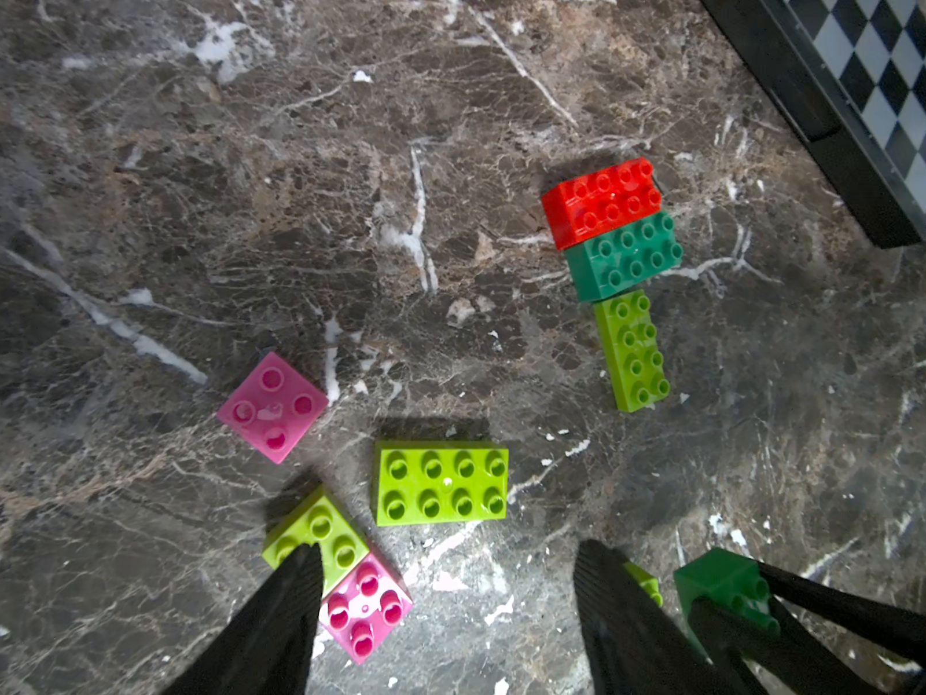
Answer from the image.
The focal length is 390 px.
If someone meant to list the pink brick near x=276, y=403 and the green toy block near x=438, y=481 from left to right but mistakenly went right to left, which would they name first, the green toy block near x=438, y=481 or the pink brick near x=276, y=403? -> The green toy block.
Suppose the image is a map with north at the top. Is the pink brick near x=276, y=403 north of the lime green lego brick near x=315, y=522? -> Yes.
For a vector drawn from the green toy block near x=438, y=481 to the pink brick near x=276, y=403 in image coordinates, does its horizontal component point left or right? -> Left.
After mirroring the image top-to-bottom, which would appear higher, the lime green lego brick near x=315, y=522 or the pink brick near x=276, y=403? -> The lime green lego brick.
Gust hitting the lime green lego brick near x=315, y=522 on its centre-facing side: would it move left or right in the photo? -> Left.
